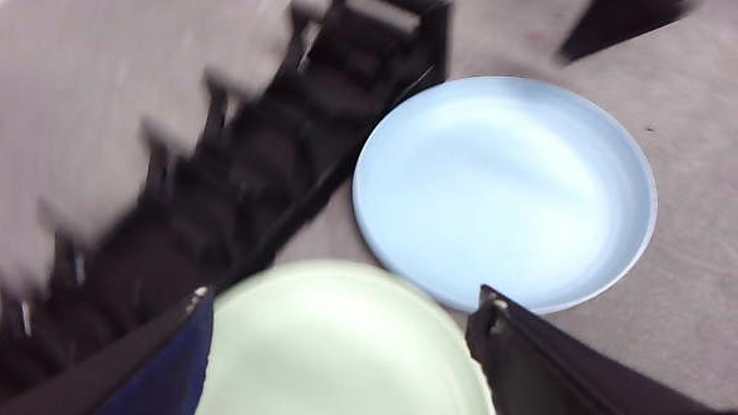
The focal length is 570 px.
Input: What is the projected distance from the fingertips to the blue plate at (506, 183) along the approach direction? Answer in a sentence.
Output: Depth-wise, along the approach, the blue plate at (506, 183) lies in front of the fingers by 28.2 cm.
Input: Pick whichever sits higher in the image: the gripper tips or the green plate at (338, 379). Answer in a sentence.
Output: In the image, the gripper tips appear higher than the green plate at (338, 379).
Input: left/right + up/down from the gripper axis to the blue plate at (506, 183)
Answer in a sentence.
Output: To center the blue plate at (506, 183) on the tool axis, the gripper moves 11.9 cm to the right and 7.1 cm down.
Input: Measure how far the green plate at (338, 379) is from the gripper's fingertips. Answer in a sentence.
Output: Distance from the claw tips to the green plate at (338, 379) is estimated at 24.1 cm.
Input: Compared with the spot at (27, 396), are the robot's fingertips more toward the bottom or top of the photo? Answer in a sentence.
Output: The robot's fingertips are nearer the top of the photo than the spot at (27, 396).
